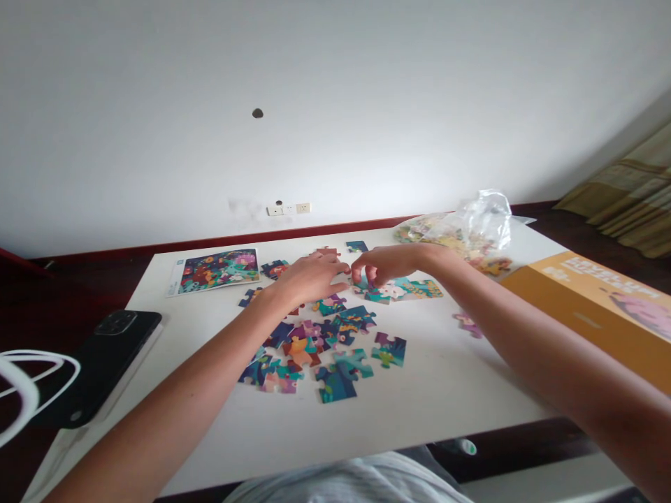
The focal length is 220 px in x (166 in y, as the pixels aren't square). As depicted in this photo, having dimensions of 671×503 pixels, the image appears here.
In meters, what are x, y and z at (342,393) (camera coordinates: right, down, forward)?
(0.008, 0.236, 0.277)

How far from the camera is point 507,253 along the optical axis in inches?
19.50

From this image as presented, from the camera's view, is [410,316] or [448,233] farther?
[448,233]

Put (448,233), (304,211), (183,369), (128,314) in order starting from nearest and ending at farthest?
(183,369), (128,314), (448,233), (304,211)

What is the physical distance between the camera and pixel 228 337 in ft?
0.796

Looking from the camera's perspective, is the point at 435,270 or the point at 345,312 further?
the point at 345,312

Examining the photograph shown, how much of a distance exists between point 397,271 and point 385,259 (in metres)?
0.027

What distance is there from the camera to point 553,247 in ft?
1.731

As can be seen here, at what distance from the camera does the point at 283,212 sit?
1328 mm

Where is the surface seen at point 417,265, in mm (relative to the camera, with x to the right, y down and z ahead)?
(103, 24, 292)

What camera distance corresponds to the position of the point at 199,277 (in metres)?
0.413

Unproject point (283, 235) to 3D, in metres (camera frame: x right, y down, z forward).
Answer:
(-0.388, -0.163, 1.579)

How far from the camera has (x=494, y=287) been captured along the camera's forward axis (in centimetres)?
27.3

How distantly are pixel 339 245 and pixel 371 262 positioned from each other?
0.166 metres

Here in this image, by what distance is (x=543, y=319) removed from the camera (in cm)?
25.9

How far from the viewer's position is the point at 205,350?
0.236 metres

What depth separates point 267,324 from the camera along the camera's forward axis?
264mm

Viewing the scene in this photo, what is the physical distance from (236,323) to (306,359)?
12.3 cm

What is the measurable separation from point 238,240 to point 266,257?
113.4 centimetres

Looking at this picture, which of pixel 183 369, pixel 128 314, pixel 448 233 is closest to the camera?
pixel 183 369

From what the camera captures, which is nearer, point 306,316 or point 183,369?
point 183,369

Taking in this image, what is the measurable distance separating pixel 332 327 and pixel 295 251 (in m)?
0.227

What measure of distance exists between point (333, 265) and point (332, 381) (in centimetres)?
20.8
